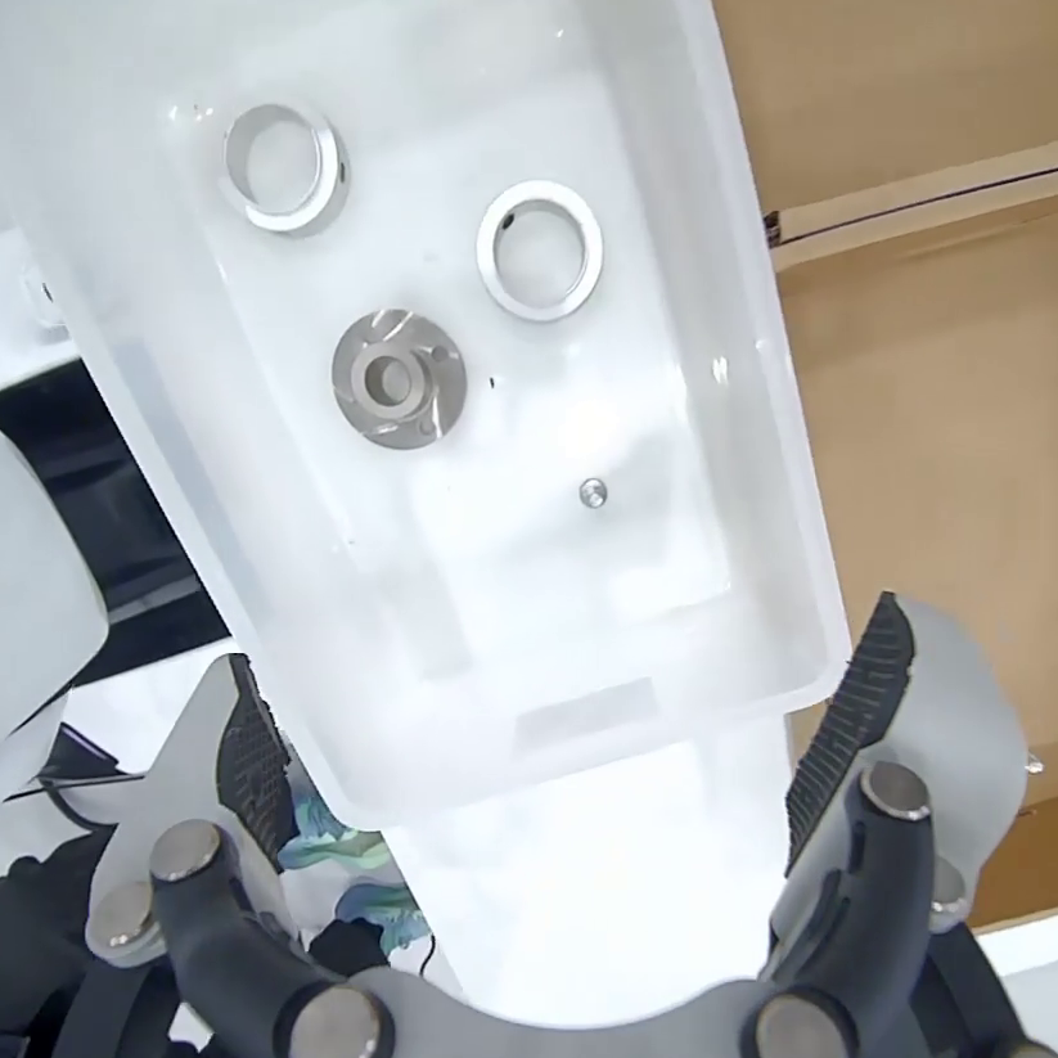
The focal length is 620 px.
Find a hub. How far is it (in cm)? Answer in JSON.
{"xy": [399, 381], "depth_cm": 25.2}
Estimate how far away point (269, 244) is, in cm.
24.8
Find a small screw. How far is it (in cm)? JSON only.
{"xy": [589, 490], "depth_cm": 28.3}
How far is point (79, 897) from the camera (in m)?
0.745
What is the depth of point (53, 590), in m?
0.320
